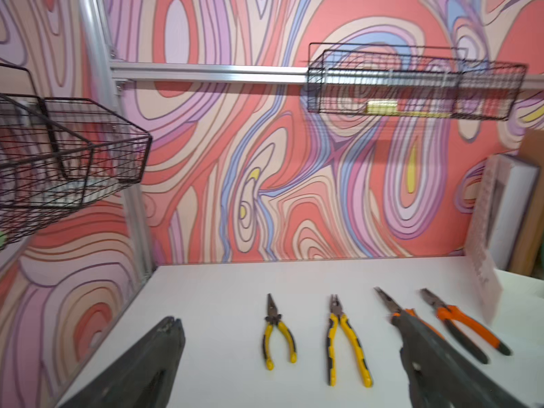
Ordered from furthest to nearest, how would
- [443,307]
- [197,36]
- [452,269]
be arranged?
[452,269], [197,36], [443,307]

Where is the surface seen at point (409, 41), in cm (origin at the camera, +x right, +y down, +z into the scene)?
(33.4, -36.6, 52.3)

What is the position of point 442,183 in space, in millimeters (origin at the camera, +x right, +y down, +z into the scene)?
(497, -55, 631)

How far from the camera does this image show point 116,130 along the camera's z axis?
0.530 meters

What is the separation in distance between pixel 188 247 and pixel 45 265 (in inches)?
12.04

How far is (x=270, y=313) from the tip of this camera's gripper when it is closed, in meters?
0.409

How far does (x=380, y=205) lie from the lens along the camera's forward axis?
0.649 meters

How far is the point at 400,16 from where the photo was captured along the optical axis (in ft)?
1.666

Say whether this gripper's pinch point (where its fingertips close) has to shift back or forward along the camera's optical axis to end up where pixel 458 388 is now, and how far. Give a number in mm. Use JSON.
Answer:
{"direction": "back", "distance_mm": 36}

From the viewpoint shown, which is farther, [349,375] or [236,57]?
[236,57]

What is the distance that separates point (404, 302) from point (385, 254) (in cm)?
22.1

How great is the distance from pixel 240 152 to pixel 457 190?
2.079 ft

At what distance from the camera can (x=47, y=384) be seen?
37.9cm

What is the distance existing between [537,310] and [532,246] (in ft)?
0.456

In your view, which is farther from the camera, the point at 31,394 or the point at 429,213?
the point at 429,213

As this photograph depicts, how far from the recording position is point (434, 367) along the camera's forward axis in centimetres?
6.9

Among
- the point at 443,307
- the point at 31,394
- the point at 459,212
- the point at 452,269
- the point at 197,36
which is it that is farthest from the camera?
the point at 459,212

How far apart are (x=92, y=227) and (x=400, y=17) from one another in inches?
31.73

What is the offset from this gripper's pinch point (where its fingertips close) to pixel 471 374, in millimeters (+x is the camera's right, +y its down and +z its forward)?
(48, -6, -37)

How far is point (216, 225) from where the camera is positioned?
2.148 ft

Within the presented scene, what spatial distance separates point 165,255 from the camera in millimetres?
678

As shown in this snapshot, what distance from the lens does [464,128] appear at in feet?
1.939

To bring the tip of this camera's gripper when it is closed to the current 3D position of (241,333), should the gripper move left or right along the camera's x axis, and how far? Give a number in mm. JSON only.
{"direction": "left", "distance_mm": 62}

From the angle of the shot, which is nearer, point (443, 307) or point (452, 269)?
point (443, 307)

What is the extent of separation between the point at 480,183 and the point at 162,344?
0.857 m

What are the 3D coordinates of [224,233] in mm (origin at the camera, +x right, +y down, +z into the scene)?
(-132, 78, 662)

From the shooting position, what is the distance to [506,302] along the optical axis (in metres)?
0.396
